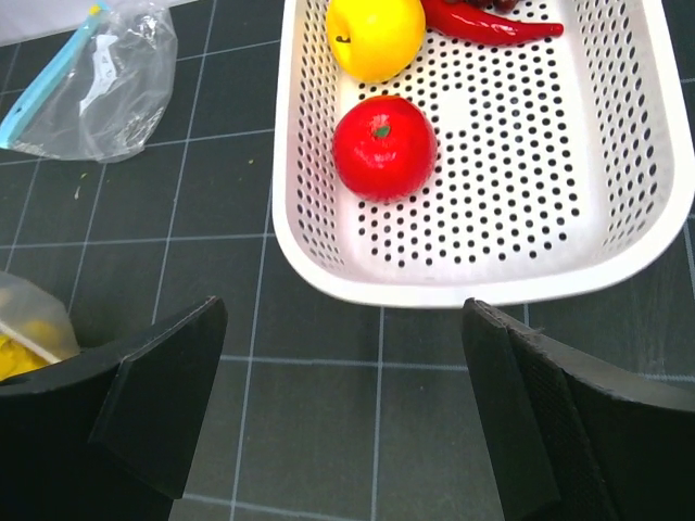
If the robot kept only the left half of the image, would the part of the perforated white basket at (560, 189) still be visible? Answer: no
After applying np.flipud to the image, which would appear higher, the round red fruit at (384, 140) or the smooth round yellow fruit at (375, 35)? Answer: the round red fruit
